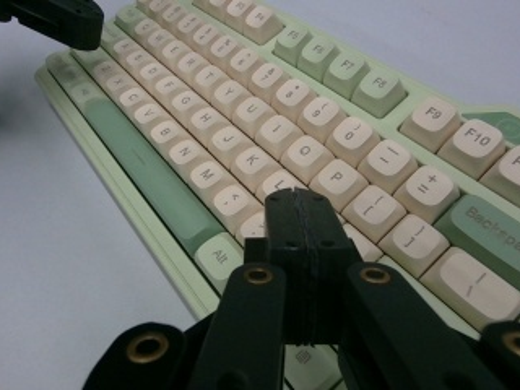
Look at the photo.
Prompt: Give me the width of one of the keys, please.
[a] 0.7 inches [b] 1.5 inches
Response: [a] 0.7 inches

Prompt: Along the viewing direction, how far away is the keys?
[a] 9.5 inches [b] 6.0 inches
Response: [b] 6.0 inches

